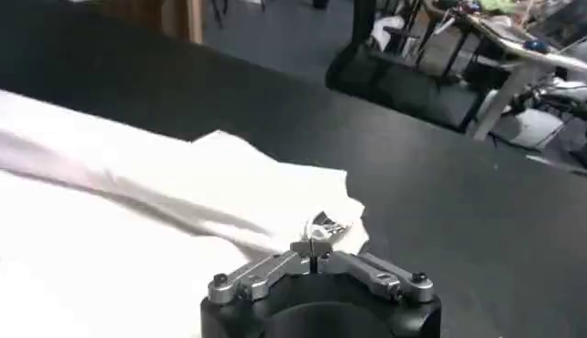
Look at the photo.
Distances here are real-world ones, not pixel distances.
[request] Could you work out the distance between the spot at (260, 117) and the spot at (59, 271)? Tell me briefly.
[reply] Around 27.2 cm, point to point.
[request] What's the as-the-crow-flies distance from the spot at (326, 60) to the spot at (59, 95)? Tell me briefly.
[reply] 309.6 cm
[request] Depth estimate for the spot at (59, 271), please. Tell me briefly.
[reply] About 20.1 cm.
